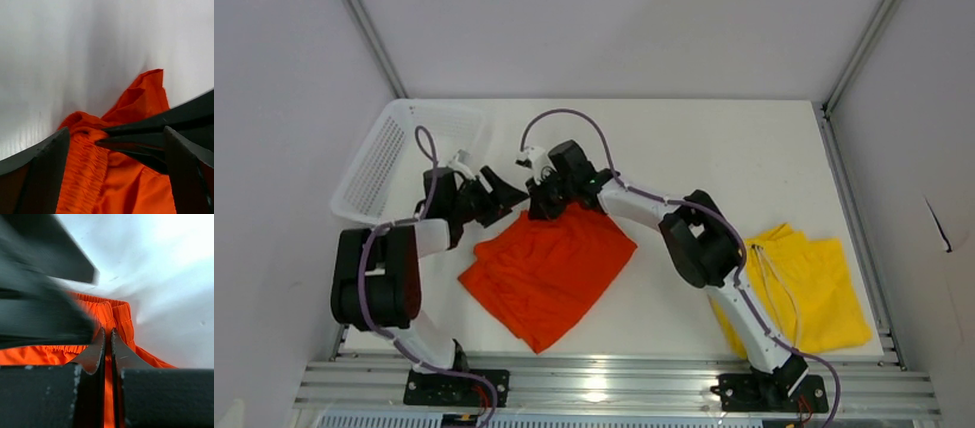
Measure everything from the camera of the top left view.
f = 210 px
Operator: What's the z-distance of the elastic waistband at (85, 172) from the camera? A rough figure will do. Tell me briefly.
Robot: 192 mm or so.
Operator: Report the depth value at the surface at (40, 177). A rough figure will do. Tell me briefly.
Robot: Somewhere near 97 mm.
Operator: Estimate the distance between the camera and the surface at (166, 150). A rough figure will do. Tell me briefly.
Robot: Maybe 138 mm.
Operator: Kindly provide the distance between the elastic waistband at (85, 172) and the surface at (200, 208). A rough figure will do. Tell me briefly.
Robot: Approximately 125 mm.
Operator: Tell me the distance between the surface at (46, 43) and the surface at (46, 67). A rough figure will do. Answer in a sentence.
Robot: I'd say 19 mm.
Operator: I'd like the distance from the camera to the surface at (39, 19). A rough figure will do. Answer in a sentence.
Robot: The surface at (39, 19) sits about 164 mm away.
